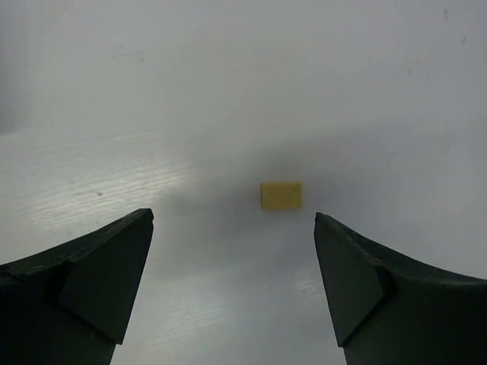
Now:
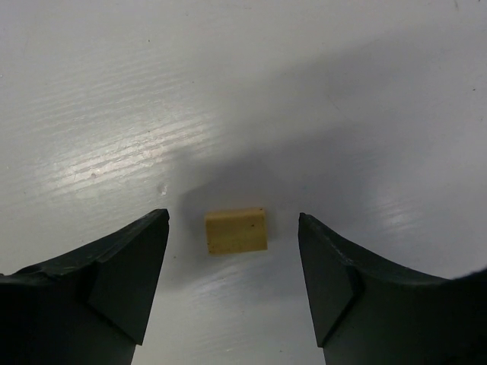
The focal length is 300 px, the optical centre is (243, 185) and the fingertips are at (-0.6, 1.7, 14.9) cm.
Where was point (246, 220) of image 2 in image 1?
[289, 186]
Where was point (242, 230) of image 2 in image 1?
[286, 192]
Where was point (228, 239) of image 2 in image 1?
[276, 198]
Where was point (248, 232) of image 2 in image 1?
[290, 194]
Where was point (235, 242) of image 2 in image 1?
[281, 200]
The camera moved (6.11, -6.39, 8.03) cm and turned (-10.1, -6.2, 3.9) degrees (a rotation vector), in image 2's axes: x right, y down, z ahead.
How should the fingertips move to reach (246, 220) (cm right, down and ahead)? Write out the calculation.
In image 1: (289, 186)
Lens distortion: small
Corrected for the turn = (289, 186) rotated by (10.1, 6.2, -3.9) degrees = (322, 128)
Shift in y = 128 - 220 = -92 px
Pixels from centre = 128 - 185 = -57 px
Depth = (focal length × move down - pixels from centre × move ahead) / shift = (300 × (-6.39) - (-57) × 8.03) / (-92) = (-1917 - (-457.71)) / (-92) = -1459.29 / (-92) = 15.9 cm
Right of the camera = (x - centre x) × depth / focal length = (246 - 243) × 15.9 / 300 = 0.2 cm
Down from the camera = (y - centre y) × depth / focal length = (220 - 185) × 15.9 / 300 = 1.9 cm
From the fingertips = (right, down, depth) - fingertips = (0.2, 1.9, 15.9) - (-0.6, 1.7, 14.9) = (0.8, 0.2, 1.0) cm
Between the fingers? yes
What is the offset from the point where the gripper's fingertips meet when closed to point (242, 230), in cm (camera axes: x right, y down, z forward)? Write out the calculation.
In image 1: (286, 192)
Lens distortion: small
Corrected for the turn = (286, 192) rotated by (10.1, 6.2, -3.9) degrees = (319, 134)
Shift in y = 134 - 230 = -96 px
Pixels from centre = 134 - 185 = -51 px
Depth = (focal length × move down - pixels from centre × move ahead) / shift = (300 × (-6.39) - (-51) × 8.03) / (-96) = (-1917 - (-409.53)) / (-96) = -1507.47 / (-96) = 15.7 cm
Right of the camera = (x - centre x) × depth / focal length = (242 - 243) × 15.7 / 300 = -0.1 cm
Down from the camera = (y - centre y) × depth / focal length = (230 - 185) × 15.7 / 300 = 2.4 cm
From the fingertips = (right, down, depth) - fingertips = (-0.1, 2.4, 15.7) - (-0.6, 1.7, 14.9) = (0.5, 0.7, 0.8) cm
Between the fingers? maybe
